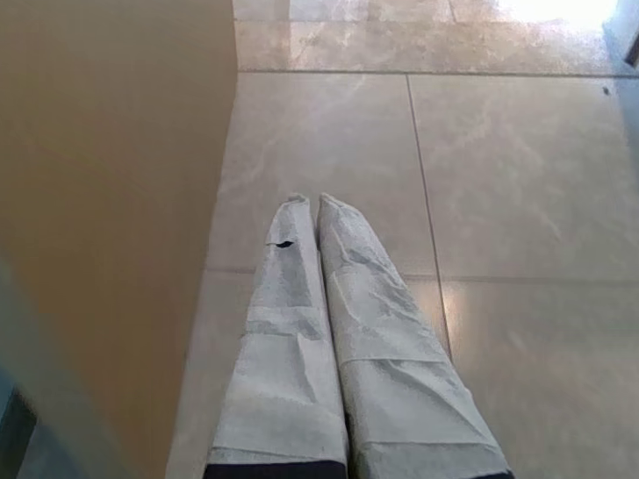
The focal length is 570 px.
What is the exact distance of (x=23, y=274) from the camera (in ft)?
1.166

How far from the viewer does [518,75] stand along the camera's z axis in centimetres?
142.7

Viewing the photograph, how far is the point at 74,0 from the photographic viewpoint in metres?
0.428

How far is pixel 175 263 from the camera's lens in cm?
78.0

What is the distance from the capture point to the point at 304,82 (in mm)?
1382

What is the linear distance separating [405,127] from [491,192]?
9.76 inches

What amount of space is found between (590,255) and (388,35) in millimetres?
800

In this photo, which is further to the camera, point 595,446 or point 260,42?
point 260,42

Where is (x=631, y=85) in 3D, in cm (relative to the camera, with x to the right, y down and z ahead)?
(71.8, -35.7, 141.0)

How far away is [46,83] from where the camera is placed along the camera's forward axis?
386 mm

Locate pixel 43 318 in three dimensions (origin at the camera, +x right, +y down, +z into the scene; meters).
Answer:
(-0.193, 0.055, 0.384)

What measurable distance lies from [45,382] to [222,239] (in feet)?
1.985

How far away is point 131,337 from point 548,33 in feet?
4.604

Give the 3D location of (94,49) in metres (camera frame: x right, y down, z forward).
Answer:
(-0.190, -0.160, 0.470)

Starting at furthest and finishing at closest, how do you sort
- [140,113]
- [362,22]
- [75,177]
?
[362,22] → [140,113] → [75,177]

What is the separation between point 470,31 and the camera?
156.5 cm

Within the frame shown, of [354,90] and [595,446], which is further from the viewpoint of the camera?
[354,90]

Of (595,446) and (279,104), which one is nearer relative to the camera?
(595,446)

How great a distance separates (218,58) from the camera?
1113 mm

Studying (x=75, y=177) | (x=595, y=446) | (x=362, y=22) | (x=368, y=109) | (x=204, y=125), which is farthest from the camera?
(x=362, y=22)

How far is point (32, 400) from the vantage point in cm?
46.8

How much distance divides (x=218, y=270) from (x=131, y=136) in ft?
1.459

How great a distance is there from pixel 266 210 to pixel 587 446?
0.632 m
